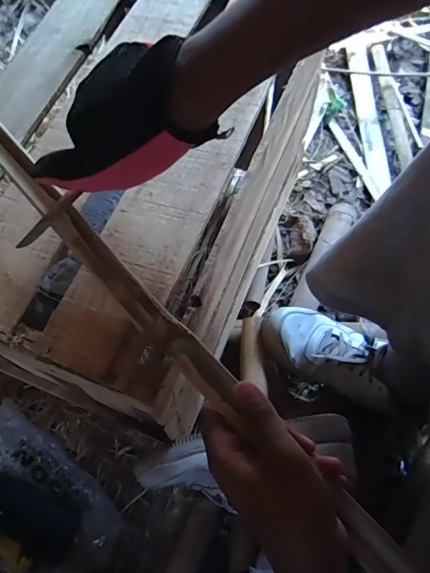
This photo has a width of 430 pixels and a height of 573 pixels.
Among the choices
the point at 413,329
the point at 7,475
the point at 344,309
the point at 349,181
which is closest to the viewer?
the point at 413,329

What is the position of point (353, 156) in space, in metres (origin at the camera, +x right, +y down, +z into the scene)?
(0.303, -0.285, 1.008)

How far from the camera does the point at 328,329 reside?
2.032 feet

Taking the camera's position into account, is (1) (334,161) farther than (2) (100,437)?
Yes

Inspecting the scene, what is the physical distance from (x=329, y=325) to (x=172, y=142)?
0.415 metres

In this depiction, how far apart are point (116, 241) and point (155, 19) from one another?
0.329 meters

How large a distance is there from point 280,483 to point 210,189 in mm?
270

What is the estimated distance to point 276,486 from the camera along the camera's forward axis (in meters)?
0.255

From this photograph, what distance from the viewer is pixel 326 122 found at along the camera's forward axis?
1.061 meters

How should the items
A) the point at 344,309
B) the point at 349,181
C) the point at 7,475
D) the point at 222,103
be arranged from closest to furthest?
the point at 222,103
the point at 344,309
the point at 7,475
the point at 349,181

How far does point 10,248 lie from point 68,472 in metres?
0.395

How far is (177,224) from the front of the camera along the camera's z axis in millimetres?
378

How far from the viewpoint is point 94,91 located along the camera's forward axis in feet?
1.025

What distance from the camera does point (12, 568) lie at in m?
0.494

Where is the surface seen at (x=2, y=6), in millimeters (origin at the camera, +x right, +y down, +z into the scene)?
(-616, -786, 1156)

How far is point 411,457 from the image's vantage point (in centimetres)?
62.0

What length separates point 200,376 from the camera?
1.002ft

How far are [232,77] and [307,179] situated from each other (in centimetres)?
70.2

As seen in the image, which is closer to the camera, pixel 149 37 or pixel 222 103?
pixel 222 103

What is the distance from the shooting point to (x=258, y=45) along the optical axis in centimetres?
29.5

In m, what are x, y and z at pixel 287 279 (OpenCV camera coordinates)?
(0.140, -0.006, 0.841)

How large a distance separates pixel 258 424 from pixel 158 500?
43.3cm

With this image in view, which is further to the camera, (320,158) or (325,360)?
(320,158)
